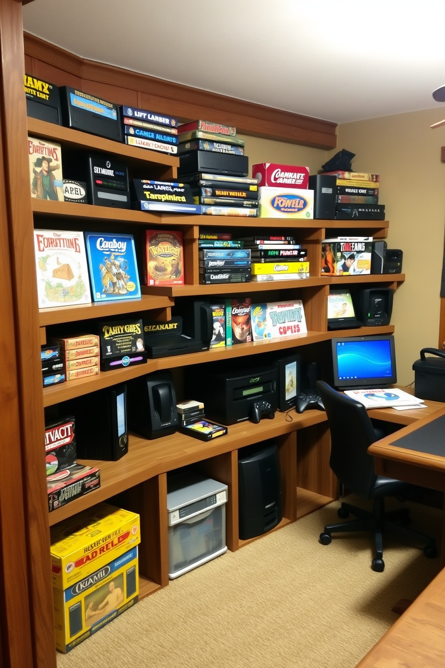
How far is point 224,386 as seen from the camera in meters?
2.94

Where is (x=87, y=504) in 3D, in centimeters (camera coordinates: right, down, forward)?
(-52, 66, 212)

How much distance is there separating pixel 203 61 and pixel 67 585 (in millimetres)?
2312

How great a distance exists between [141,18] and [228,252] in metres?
1.19

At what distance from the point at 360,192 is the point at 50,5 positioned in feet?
7.30

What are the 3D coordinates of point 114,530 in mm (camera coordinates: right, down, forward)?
(-451, 821, 2295)

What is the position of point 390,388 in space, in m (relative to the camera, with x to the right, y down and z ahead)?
(1.05, 0.34, 3.44)

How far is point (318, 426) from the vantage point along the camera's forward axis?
136 inches

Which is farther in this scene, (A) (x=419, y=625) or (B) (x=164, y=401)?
(B) (x=164, y=401)

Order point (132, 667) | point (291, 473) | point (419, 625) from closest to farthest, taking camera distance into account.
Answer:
point (419, 625), point (132, 667), point (291, 473)

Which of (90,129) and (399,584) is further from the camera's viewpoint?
(399,584)

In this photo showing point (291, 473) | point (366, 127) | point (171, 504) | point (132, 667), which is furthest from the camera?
point (366, 127)

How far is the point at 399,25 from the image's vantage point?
2.18 m

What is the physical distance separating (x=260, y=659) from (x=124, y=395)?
1.20 metres

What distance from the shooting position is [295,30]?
7.23ft

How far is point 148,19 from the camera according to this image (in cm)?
208

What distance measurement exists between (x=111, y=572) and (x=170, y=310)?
1.18 metres

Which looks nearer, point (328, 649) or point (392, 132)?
point (328, 649)

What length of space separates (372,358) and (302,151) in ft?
4.92

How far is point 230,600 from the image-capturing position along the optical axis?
248 centimetres

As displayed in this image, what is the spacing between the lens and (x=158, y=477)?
2467 millimetres

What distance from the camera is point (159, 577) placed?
2.56 metres

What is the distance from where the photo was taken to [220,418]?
3.01 m
